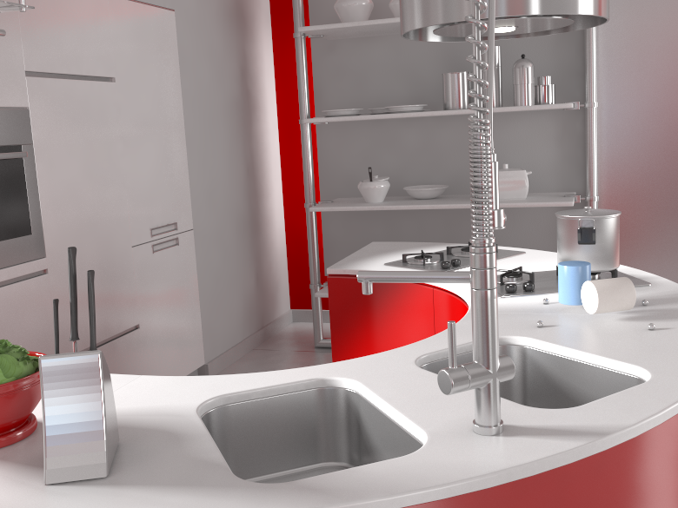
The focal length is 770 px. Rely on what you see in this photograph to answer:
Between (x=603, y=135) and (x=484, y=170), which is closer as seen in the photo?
(x=484, y=170)

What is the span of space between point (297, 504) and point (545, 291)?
1.31 meters

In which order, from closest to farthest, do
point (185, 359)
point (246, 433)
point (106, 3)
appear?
point (246, 433)
point (106, 3)
point (185, 359)

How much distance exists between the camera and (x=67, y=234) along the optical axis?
3253 millimetres

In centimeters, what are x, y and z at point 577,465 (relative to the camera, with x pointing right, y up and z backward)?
(36, -32, -115)

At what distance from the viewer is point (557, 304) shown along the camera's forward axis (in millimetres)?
2024

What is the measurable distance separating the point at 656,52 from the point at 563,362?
125 inches

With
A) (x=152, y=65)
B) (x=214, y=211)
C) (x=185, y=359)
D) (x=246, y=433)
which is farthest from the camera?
(x=214, y=211)

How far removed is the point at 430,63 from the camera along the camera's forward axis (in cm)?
469

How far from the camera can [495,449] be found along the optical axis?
1.16 metres

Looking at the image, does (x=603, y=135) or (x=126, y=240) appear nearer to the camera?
(x=126, y=240)

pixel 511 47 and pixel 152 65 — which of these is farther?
pixel 511 47

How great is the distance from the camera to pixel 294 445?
5.05ft

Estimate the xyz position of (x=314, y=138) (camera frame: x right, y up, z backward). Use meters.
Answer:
(-0.17, 0.80, -5.32)

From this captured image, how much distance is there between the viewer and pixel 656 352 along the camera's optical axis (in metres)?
1.58

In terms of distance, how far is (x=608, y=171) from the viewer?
4410 mm

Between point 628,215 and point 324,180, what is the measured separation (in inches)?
74.4

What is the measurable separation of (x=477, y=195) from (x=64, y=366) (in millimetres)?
669

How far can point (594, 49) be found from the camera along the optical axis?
407 cm

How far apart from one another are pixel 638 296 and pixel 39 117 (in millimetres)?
2342

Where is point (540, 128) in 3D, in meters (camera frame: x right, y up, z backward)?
(1.20, 0.74, -4.55)

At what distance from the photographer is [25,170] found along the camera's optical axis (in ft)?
9.90

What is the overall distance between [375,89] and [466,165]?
29.3 inches
